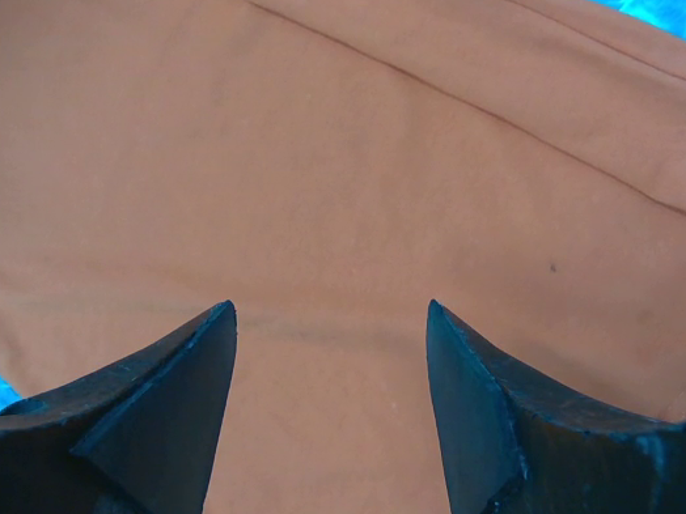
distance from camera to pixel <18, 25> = 30.7 centimeters
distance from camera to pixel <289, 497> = 26.3 centimeters
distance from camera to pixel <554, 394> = 8.3 centimeters
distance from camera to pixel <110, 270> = 29.1 centimeters
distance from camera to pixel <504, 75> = 22.8 centimeters
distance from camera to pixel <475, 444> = 9.0 centimeters
